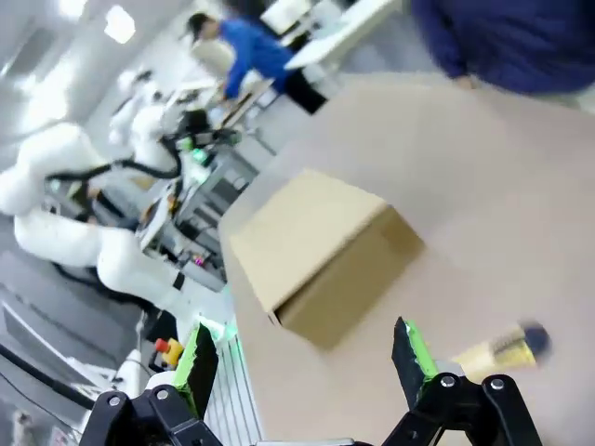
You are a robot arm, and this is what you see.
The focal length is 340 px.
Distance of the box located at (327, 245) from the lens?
Around 37.7 cm.
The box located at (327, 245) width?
Approximately 18.1 cm.
